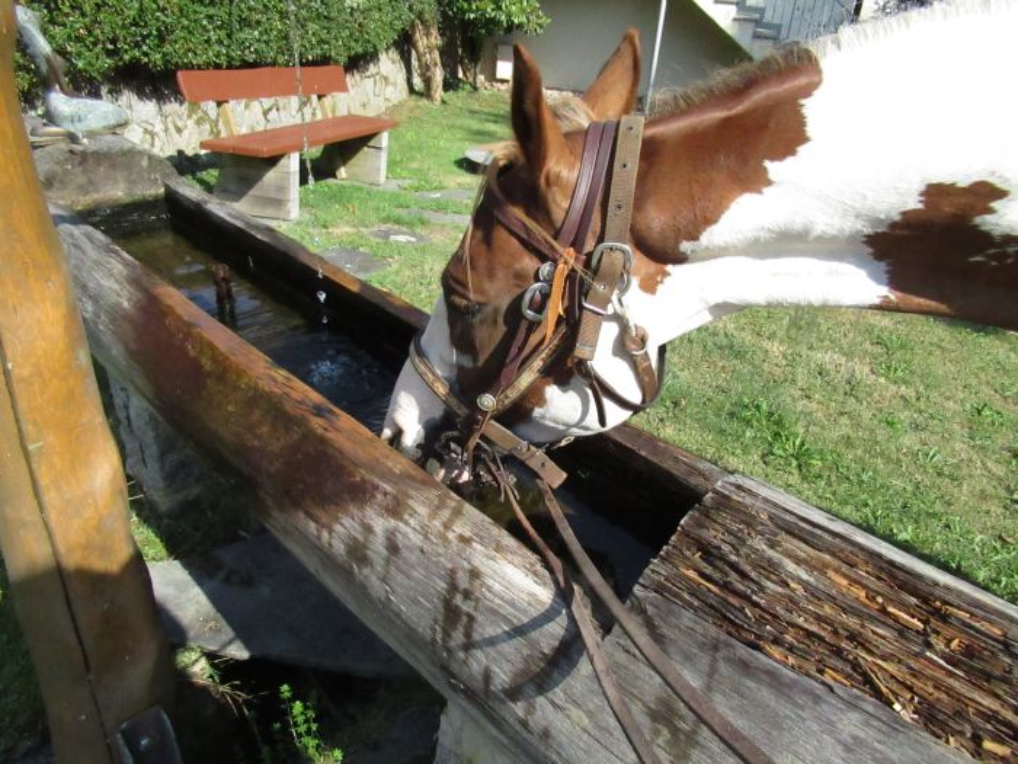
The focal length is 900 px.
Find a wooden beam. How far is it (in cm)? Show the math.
Location: (431, 546)
Edges: (60, 226), (947, 757)
Size in the image = √((947 - 60)² + (757 - 226)²) = 1034 px
True size ≈ 180.0 cm
Distance = focal length · true size / size in the image = 900 · 180.0 / 1034 = 156.7 cm
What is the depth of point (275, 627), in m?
2.198
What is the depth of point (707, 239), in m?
1.544
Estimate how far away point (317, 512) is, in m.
1.655
